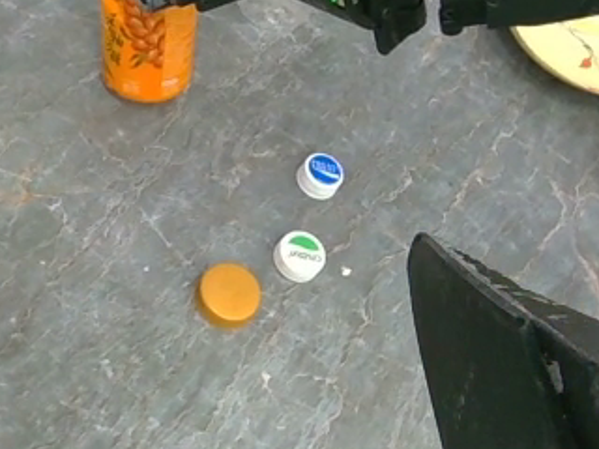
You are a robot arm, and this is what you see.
<question>I want to know the distance between the gripper fingertips and the caps near (229, 294). Give it in cm. Leave out the unit.</question>
<answer>30.4</answer>
